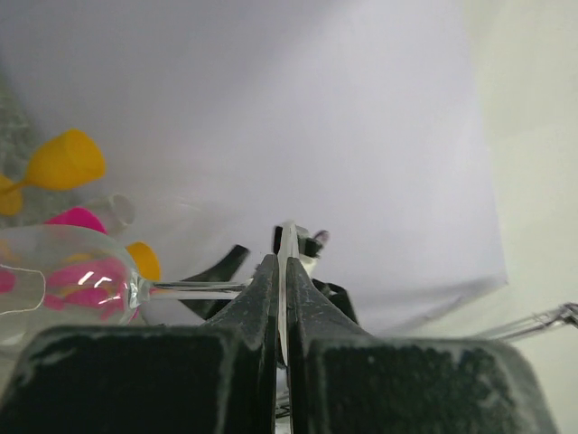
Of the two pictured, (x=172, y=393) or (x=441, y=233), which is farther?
(x=441, y=233)

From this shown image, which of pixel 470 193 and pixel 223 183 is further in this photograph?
pixel 470 193

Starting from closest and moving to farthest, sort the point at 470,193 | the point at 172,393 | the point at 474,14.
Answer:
the point at 172,393
the point at 474,14
the point at 470,193

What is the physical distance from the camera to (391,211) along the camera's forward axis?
80.8 cm

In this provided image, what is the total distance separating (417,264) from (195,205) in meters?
0.549

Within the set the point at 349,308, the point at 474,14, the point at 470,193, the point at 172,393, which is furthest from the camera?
the point at 470,193

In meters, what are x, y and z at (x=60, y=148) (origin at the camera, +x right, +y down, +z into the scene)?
(-0.337, -0.104, 0.517)

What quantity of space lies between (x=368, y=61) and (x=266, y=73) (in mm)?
204

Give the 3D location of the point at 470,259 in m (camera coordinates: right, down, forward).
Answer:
(0.462, 0.102, 0.888)

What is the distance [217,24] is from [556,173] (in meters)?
0.835

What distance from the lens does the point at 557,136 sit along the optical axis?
80.0cm

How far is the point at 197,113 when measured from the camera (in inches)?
28.21

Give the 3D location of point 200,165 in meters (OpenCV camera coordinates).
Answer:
(-0.184, -0.115, 0.747)

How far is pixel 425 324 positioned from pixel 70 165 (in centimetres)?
88.8

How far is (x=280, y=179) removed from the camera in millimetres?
764

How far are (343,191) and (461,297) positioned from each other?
0.457m

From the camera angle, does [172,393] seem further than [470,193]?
No

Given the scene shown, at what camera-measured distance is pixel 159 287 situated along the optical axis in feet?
1.166

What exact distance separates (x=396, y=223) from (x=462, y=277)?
0.257 m

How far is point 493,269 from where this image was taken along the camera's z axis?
2.994ft

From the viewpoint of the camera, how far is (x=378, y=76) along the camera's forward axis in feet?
2.320

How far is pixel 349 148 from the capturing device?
750 millimetres

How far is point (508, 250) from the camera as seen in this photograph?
35.38 inches
